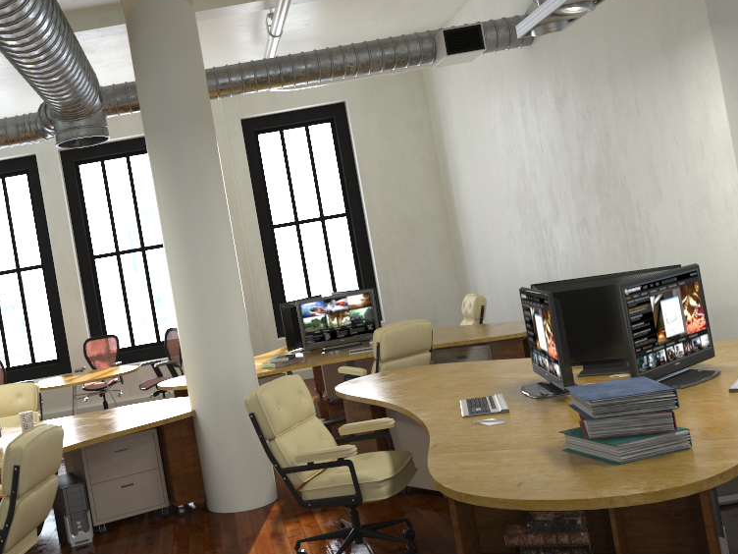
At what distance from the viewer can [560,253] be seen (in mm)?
9514

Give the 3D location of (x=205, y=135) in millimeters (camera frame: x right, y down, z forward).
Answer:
(-1161, -1018, 6133)

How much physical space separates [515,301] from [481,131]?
212cm

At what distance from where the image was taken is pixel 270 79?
8683 millimetres

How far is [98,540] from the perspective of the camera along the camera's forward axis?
19.0 feet

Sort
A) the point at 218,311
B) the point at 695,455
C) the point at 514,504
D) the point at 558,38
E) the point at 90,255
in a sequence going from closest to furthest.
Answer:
the point at 514,504 < the point at 695,455 < the point at 218,311 < the point at 558,38 < the point at 90,255

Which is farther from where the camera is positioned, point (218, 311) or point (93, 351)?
point (93, 351)

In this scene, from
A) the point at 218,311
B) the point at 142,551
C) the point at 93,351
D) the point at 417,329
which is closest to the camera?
the point at 142,551

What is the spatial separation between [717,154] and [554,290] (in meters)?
2.01

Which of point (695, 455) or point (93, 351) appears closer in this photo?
point (695, 455)

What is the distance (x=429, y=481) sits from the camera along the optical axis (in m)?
5.80

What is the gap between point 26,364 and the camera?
1237 centimetres

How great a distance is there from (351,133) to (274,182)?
7.79m

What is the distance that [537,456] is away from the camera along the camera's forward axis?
11.8 ft

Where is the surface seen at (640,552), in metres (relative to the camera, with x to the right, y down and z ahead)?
(0.97, 1.01, 3.46)

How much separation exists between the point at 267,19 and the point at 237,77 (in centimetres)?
145

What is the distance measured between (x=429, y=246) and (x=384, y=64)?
15.2ft

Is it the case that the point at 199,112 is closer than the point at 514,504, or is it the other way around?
the point at 514,504

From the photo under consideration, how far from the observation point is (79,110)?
7419 millimetres

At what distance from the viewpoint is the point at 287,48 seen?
441 inches

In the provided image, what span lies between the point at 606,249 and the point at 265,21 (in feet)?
14.4

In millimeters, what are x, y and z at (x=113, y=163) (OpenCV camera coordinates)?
(-5676, -2547, 18827)

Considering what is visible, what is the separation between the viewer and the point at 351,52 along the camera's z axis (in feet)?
28.9
